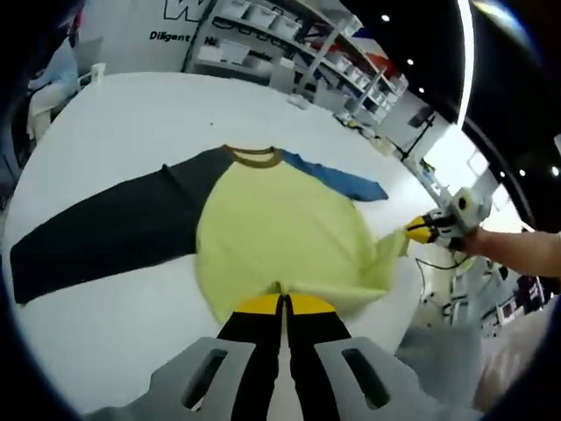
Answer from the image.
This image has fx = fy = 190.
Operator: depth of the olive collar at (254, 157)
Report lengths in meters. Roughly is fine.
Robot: I'd say 0.36 m.
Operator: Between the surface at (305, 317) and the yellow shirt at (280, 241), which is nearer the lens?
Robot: The surface at (305, 317), by the look of it.
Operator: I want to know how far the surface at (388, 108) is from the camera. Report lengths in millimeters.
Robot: Depth: 3650 mm.
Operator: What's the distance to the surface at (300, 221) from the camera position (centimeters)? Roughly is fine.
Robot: Estimated at 30 cm.
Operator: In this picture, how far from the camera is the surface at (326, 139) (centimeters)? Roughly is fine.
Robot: Estimated at 70 cm.
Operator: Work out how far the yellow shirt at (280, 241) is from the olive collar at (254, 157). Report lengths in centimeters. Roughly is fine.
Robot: It comes to 19 cm.
